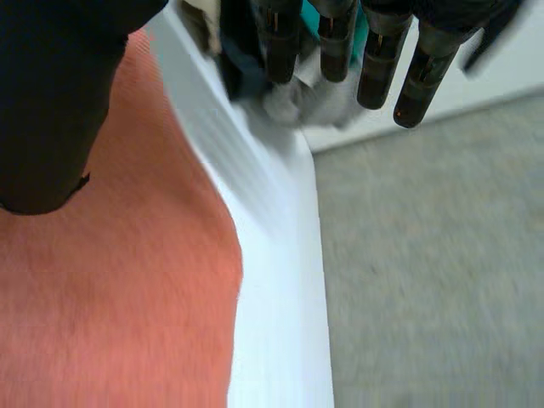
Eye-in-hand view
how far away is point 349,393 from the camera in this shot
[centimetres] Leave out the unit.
54.8
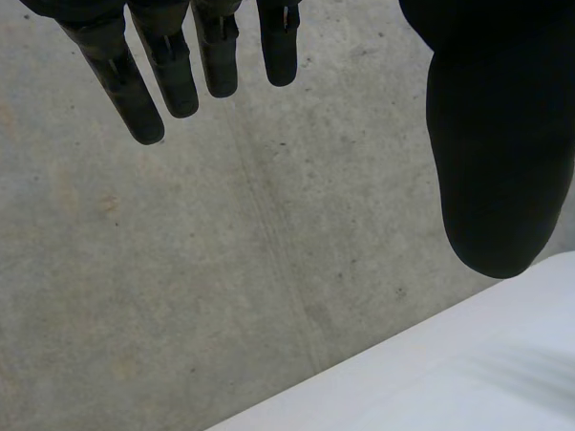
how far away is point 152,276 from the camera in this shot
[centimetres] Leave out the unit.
62.6
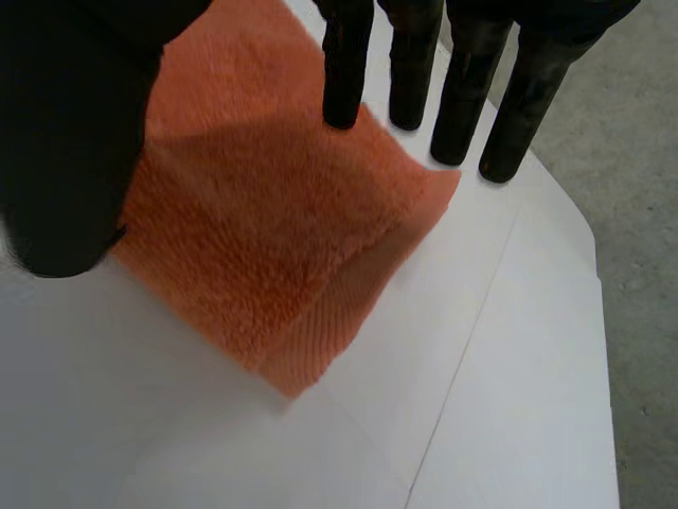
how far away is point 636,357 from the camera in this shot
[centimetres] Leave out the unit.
62.6
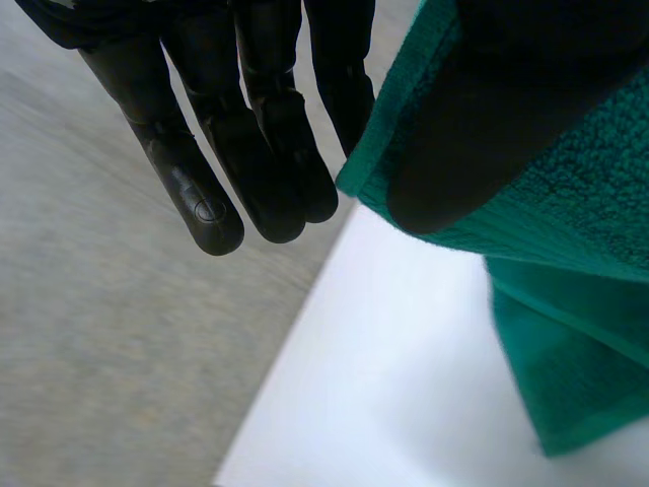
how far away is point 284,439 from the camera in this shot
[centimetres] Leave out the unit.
51.9
